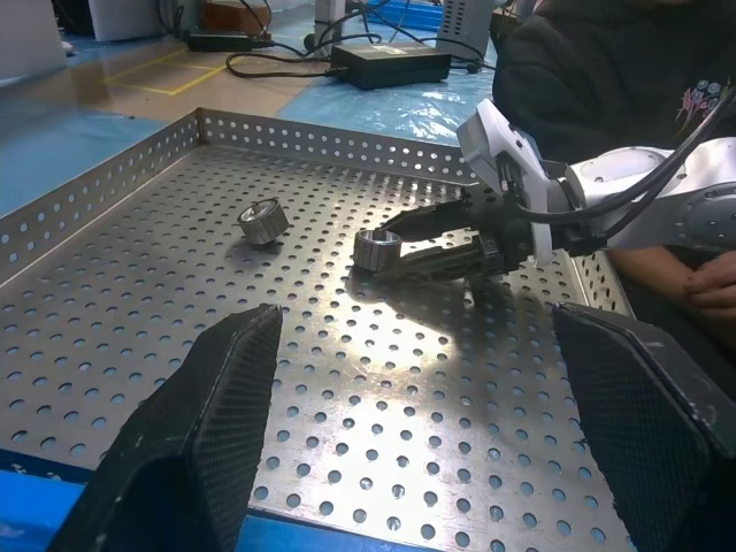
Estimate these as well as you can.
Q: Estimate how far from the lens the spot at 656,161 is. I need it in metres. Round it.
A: Close to 0.28 metres.
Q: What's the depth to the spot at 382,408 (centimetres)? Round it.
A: The camera is 24 centimetres from the spot at 382,408.
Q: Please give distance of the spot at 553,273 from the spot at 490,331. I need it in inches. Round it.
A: Looks like 4 inches.
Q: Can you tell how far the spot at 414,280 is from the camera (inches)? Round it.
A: The depth is 13 inches.
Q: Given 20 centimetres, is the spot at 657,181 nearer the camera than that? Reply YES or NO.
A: NO.
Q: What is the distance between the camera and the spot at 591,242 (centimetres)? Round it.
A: It's about 28 centimetres away.
